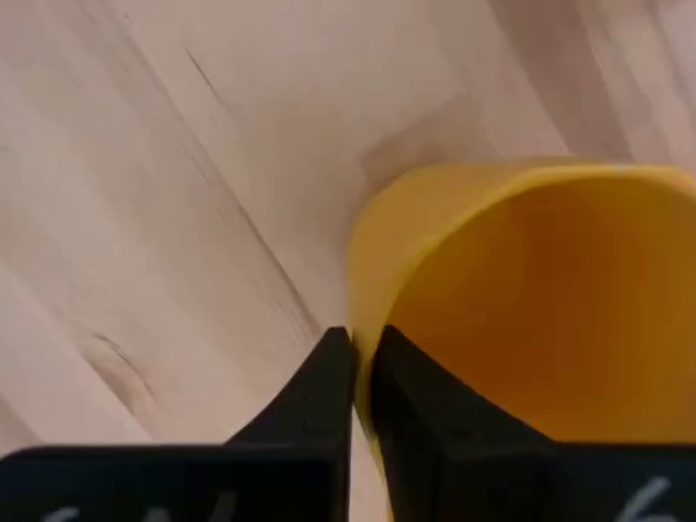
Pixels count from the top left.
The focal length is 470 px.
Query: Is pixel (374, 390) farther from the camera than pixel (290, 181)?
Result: No.
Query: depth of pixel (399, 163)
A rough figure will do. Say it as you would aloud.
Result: Seventeen centimetres.
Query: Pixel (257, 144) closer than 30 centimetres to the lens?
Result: Yes.
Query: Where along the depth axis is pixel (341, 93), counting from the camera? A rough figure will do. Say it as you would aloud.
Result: Sixteen centimetres.
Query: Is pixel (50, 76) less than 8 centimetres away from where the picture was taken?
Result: No.
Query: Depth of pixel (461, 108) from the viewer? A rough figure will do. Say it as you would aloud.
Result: Seventeen centimetres.
